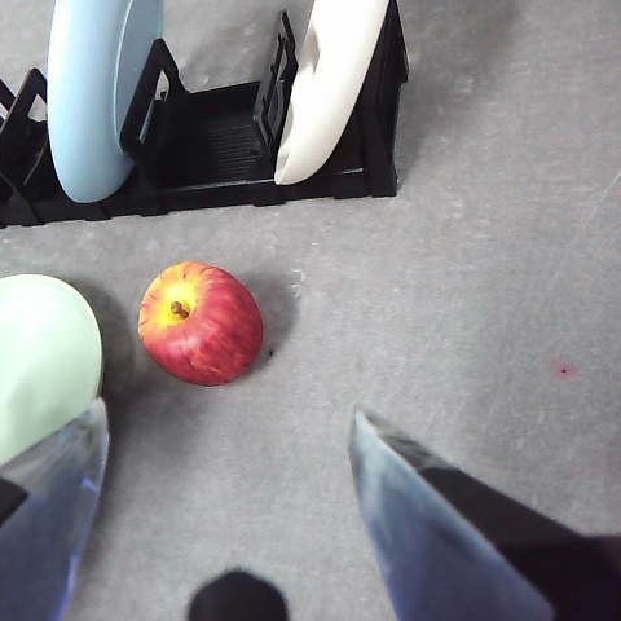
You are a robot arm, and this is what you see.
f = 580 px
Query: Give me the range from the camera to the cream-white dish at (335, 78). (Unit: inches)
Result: Its depth is about 11.2 in.
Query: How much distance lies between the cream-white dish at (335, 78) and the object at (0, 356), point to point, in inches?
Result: That's roughly 12.7 in.
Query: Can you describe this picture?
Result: A gripper reaches over a grey surface holding a red and yellow apple, a pale green dish, and a black rack with a light blue dish and a cream dish standing in it.
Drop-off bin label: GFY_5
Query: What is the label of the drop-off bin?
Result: The drop-off bin label is GFY_5.
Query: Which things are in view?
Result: An apple, three dishes, a black rack and gripper fingers.
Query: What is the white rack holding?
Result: The rack is black; it holds two dishes.
